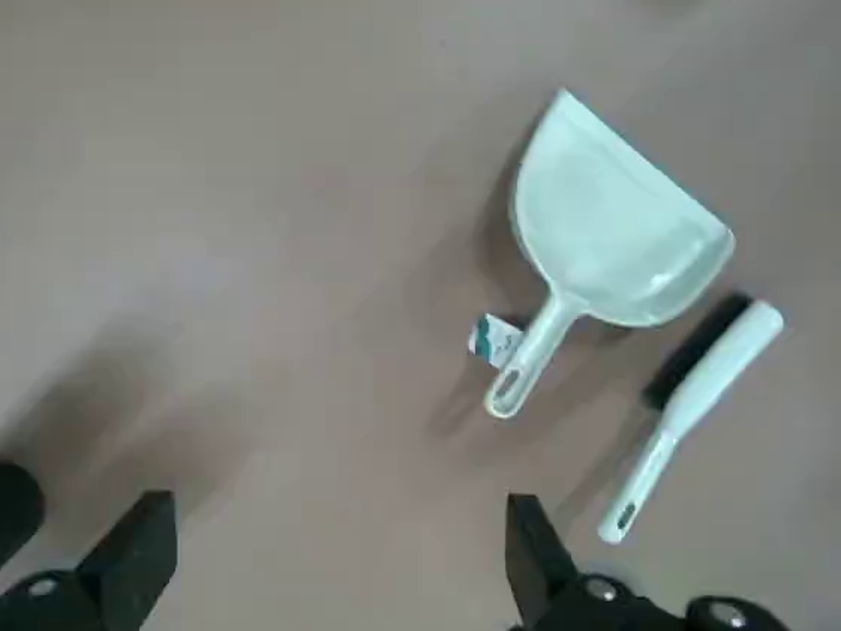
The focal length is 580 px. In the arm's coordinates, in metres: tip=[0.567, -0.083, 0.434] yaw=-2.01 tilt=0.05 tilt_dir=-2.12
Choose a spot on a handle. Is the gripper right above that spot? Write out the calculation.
Handle: pixel (508, 393)
Going straight down, the gripper lands at: (351, 309)
Offset right in the image ~ 0.140 m
Offset up in the image ~ -0.068 m
Image right, in the arm's axes = (cos(yaw), sin(yaw)) = (cos(-2.01), sin(-2.01)) = (-0.425, -0.905)
Image up, in the arm's axes = (-sin(yaw), cos(yaw)) = (0.905, -0.425)
Move = offset right * image right + offset up * image up = 0.140 * (-0.425, -0.905) + (-0.068) * (0.905, -0.425) = (-0.121, -0.098) m
New position = tip + move = (0.567, -0.083) + (-0.121, -0.098) = (0.446, -0.181) m
Length of the move = sqrt((-0.121)**2 + (-0.098)**2) = 0.156 m
Lined up (within 0.02 m)? 0.156 >= 0.02, so no
